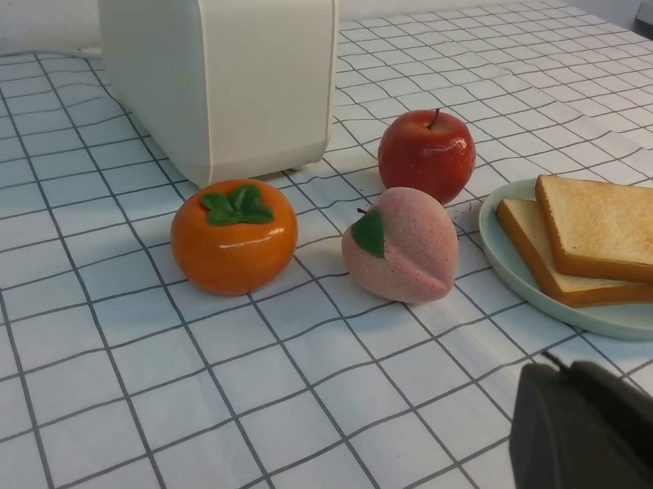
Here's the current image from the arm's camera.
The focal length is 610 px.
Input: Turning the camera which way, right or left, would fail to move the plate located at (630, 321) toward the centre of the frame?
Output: Left.
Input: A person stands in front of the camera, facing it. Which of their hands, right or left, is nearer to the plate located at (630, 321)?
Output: Left.
